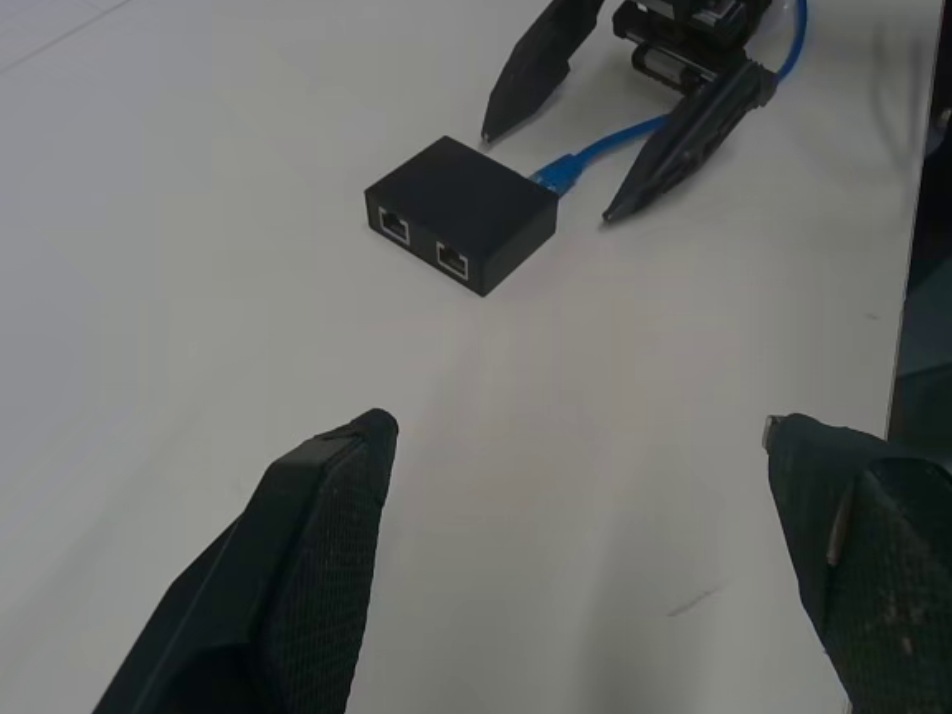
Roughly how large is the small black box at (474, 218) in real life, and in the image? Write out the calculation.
Actual size ≈ 5.8 cm
Endpoints: (394, 170), (532, 253)
Size in the image = √((532 - 394)² + (253 - 170)²) = 161 px
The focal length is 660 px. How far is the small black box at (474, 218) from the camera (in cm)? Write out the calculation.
Distance from the camera = focal length · actual size / size in the image = 660 · 5.8 / 161 = 23.8 cm
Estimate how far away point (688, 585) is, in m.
0.174
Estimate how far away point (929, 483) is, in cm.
7.0
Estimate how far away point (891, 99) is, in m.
0.318
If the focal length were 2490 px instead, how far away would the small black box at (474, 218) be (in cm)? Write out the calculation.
Distance from the camera = focal length · actual size / size in the image = 2490 · 5.8 / 161 = 89.7 cm
